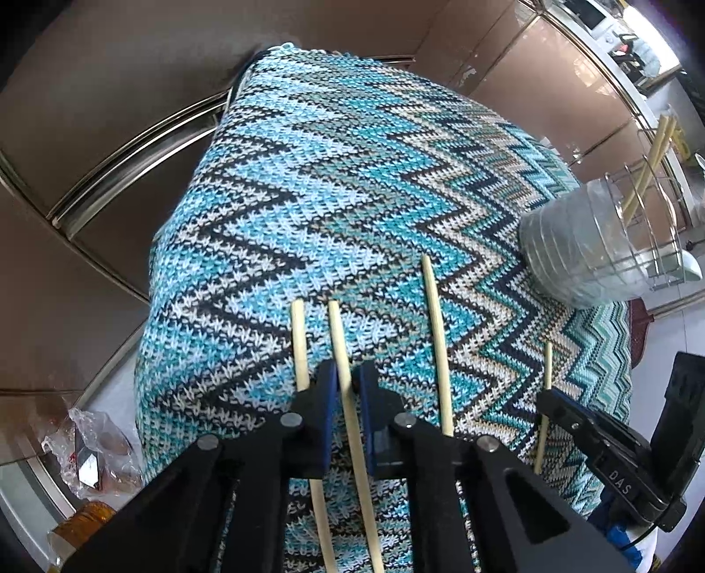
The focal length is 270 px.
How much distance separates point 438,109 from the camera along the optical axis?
8.11 inches

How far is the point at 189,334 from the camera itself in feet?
0.341

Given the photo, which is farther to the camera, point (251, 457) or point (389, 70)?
point (389, 70)

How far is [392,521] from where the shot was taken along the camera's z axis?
10.7cm

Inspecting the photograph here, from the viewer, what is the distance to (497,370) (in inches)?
5.87

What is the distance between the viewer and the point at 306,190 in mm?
140

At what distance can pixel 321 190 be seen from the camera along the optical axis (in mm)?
143

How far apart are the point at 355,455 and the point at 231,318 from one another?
85 millimetres

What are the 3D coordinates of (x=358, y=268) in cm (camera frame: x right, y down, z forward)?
(0.5, -1.5, 13.8)

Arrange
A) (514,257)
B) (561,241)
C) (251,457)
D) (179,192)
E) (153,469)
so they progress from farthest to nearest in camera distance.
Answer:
1. (179,192)
2. (514,257)
3. (561,241)
4. (153,469)
5. (251,457)

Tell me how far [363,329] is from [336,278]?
0.093 ft

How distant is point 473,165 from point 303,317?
19.0cm

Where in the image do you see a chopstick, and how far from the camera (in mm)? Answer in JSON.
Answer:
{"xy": [341, 344], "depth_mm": 124}

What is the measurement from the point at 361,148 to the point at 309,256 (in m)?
0.089

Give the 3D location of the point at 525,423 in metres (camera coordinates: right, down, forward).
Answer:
(0.126, 0.091, 0.147)

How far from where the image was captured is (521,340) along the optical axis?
16.2cm

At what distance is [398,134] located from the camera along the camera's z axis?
0.578 feet

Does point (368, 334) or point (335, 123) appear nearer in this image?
point (368, 334)
